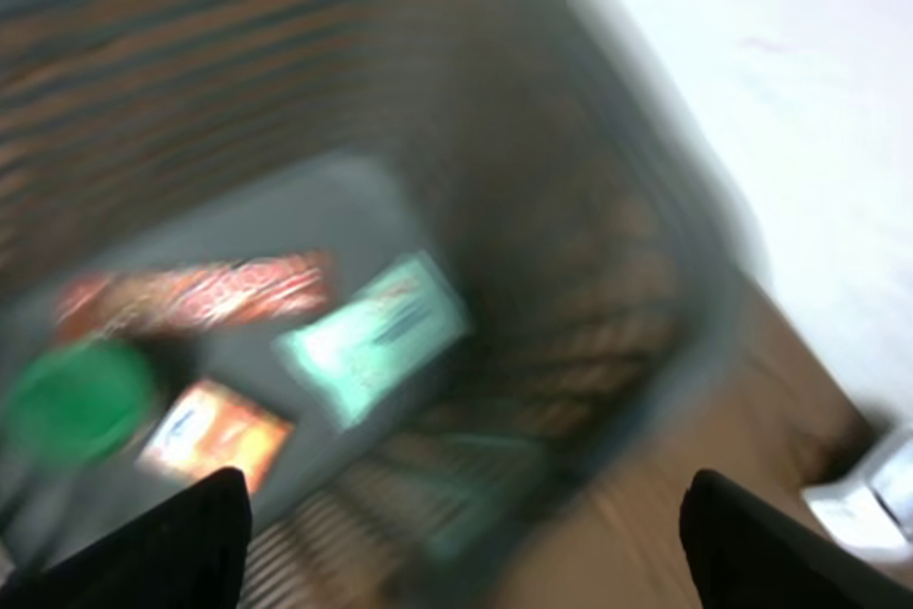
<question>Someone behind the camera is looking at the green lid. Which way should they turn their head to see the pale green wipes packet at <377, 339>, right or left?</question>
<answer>right</answer>
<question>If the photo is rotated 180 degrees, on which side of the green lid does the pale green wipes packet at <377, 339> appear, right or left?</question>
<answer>left</answer>
